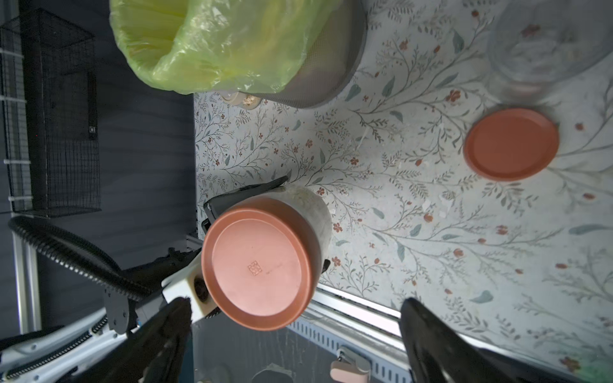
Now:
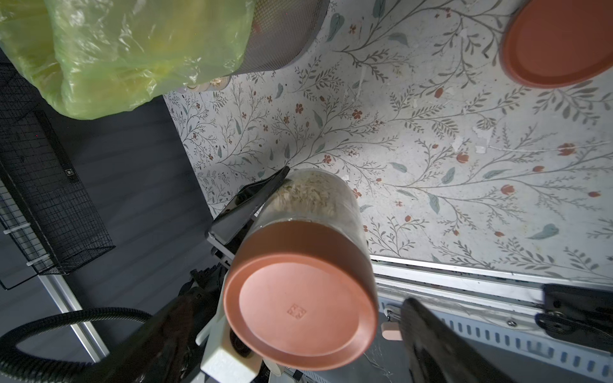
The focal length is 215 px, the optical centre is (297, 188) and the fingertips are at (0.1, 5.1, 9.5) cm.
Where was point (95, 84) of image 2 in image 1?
[185, 65]
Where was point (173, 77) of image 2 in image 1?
[233, 80]
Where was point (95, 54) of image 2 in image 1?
[201, 47]
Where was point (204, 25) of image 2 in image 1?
[269, 56]
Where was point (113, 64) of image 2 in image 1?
[206, 57]
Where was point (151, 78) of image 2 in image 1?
[219, 75]
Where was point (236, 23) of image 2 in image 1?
[290, 62]
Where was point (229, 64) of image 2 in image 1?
[275, 87]
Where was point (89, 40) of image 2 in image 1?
[203, 38]
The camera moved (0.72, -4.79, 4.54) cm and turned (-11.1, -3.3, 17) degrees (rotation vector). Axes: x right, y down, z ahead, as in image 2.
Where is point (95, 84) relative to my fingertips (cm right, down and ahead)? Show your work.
In image 1: (185, 65)
Lens distortion: small, but non-square pixels can throw off triangulation
Depth by eye ≈ 14.5 cm
Right of the camera ≈ -13.6 cm
Down from the camera ≈ -6.5 cm
Offset = (right, down, depth) − fingertips = (-13.6, -6.5, 14.5) − (0.1, 5.1, 9.5) = (-13.7, -11.6, 5.0) cm
Between the fingers? no
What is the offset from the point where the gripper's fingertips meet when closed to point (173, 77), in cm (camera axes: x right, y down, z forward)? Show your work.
In image 1: (233, 80)
Lens distortion: small, but non-square pixels can throw off triangulation
Depth by eye ≈ 17.4 cm
Right of the camera ≈ -10.0 cm
Down from the camera ≈ -8.4 cm
Offset = (right, down, depth) − fingertips = (-10.0, -8.4, 17.4) − (0.1, 5.1, 9.5) = (-10.1, -13.5, 7.9) cm
Between the fingers? no
